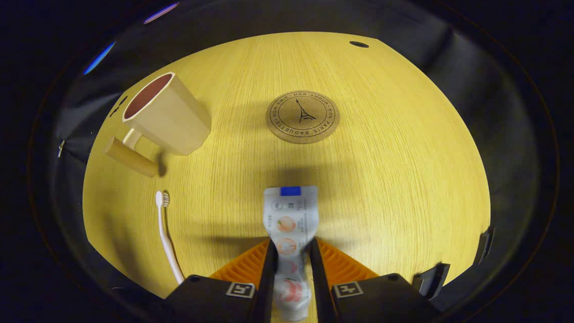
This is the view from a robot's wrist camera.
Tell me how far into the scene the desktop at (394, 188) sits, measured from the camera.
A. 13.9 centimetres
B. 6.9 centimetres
A. 13.9 centimetres
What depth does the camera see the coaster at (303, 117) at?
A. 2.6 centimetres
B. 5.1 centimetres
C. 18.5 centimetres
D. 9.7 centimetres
C. 18.5 centimetres
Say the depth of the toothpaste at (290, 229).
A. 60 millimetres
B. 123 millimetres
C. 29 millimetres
B. 123 millimetres
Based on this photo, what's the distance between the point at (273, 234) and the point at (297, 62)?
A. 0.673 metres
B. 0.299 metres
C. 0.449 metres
B. 0.299 metres
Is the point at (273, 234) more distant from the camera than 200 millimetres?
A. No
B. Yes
A. No
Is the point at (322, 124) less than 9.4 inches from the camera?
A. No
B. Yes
B. Yes
